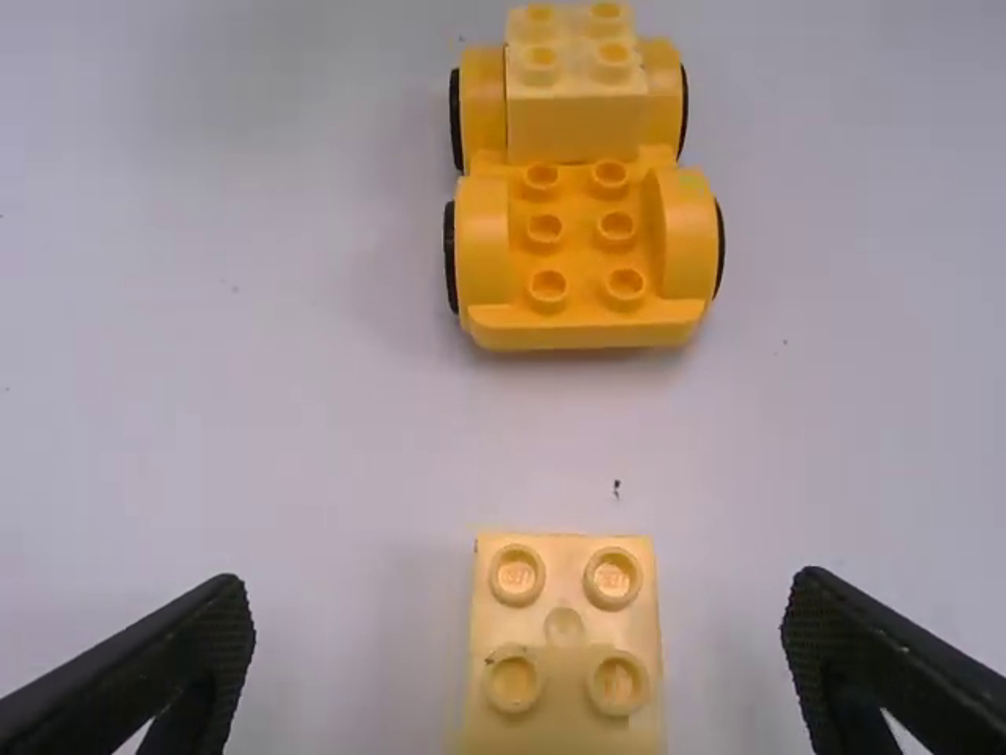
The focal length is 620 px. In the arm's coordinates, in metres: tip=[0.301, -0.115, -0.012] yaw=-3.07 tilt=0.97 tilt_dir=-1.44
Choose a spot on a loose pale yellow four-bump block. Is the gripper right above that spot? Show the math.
Loose pale yellow four-bump block: pixel (565, 669)
Going straight down, the gripper lands at: (524, 615)
Gap right in the image ≈ 0.006 m
Gap up in the image ≈ -0.008 m
Image right, in the arm's axes = (cos(yaw), sin(yaw)) = (cos(-3.07), sin(-3.07)) = (-0.997, -0.072)
Image up, in the arm's axes = (-sin(yaw), cos(yaw)) = (0.072, -0.997)
Move = gap right * image right + gap up * image up = 0.006 * (-0.997, -0.072) + (-0.008) * (0.072, -0.997) = (-0.007, 0.008) m
New position = tip + move = (0.301, -0.115) + (-0.007, 0.008) = (0.294, -0.107) m
Length of the move = sqrt((-0.007)^2 + 0.008^2) = 0.011 m
Lined up (within 0.02 m)? 0.011 < 0.02, so yes
